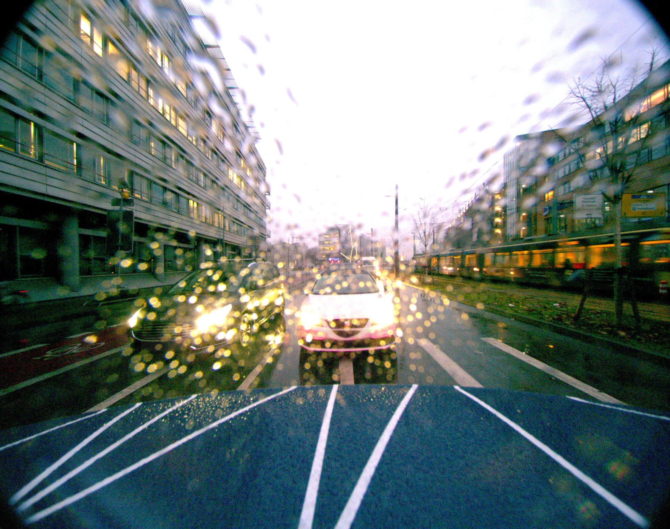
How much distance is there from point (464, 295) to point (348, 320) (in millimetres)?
9449

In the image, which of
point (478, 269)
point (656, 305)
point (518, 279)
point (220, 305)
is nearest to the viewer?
point (220, 305)

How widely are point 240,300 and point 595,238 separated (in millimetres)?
16666

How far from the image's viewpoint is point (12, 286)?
7927mm

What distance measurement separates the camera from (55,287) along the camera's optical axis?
34.8ft

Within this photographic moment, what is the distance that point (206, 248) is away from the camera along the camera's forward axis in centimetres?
2491

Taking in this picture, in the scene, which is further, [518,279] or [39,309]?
[518,279]

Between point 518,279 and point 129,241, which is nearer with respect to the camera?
point 129,241

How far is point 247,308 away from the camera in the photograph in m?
4.81

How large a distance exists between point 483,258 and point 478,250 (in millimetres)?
1031

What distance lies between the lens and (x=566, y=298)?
35.5 feet

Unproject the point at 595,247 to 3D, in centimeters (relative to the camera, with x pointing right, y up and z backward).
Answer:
(1299, 98, -1177)

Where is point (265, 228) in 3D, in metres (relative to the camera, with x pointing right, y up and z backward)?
(-14.13, 7.72, -46.92)

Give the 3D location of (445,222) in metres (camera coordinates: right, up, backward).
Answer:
(11.20, 4.57, -24.19)

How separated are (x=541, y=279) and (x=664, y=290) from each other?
5.90 metres

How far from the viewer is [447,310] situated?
7.97m

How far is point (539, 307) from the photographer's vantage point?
8472mm

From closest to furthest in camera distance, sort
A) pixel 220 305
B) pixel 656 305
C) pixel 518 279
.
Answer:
pixel 220 305 → pixel 656 305 → pixel 518 279

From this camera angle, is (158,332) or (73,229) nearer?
(158,332)

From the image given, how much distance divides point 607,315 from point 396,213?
18.1m

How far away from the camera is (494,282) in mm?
20389

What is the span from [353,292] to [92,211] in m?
14.0

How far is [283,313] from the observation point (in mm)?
7418
